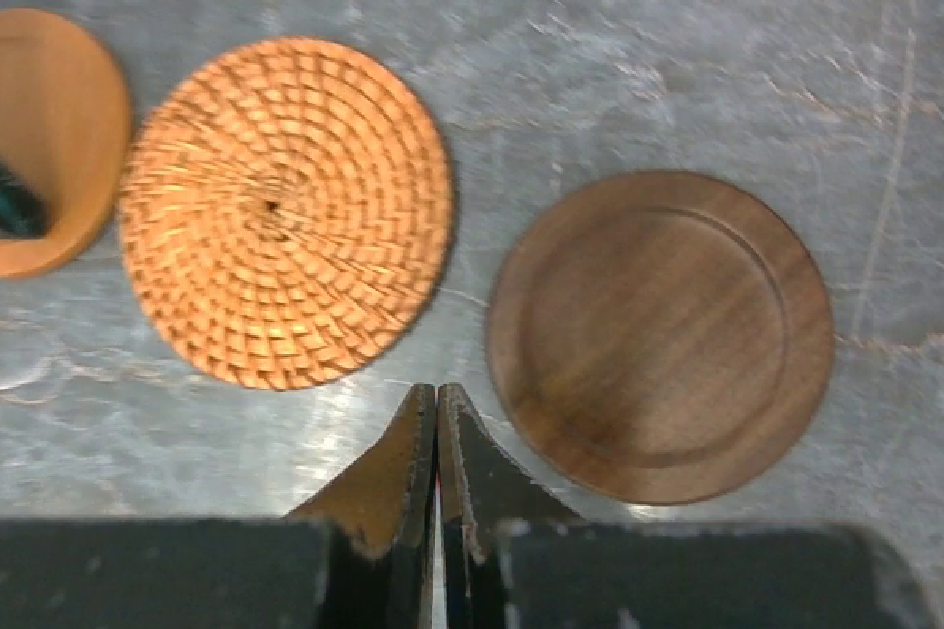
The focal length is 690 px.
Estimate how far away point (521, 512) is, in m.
0.079
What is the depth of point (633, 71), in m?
0.192
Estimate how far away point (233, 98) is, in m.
0.212
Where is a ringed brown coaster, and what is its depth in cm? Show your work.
Pixel: (663, 321)
Edges: (541, 217), (779, 455)
Size in the image = √((779 − 541)² + (455 − 217)²) = 337 px
Actual size ≈ 8.8 cm
Distance = focal length × actual size ÷ size in the image = 690 × 8.8 ÷ 337 = 18.0 cm
